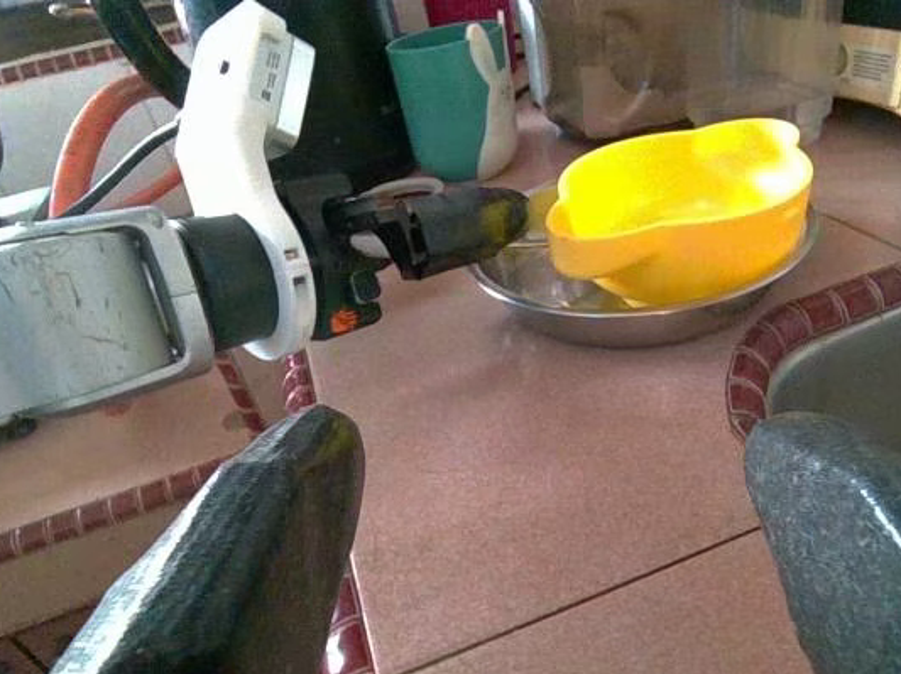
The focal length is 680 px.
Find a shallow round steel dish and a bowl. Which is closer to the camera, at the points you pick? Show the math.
Shallow round steel dish: at (575, 311), depth ≈ 28.2 cm
Bowl: at (729, 181), depth ≈ 32.9 cm
Comparison: 28.2 < 32.9
Closer to the camera: shallow round steel dish
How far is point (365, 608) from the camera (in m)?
0.213
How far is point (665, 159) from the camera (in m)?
0.336
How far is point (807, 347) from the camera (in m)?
0.295
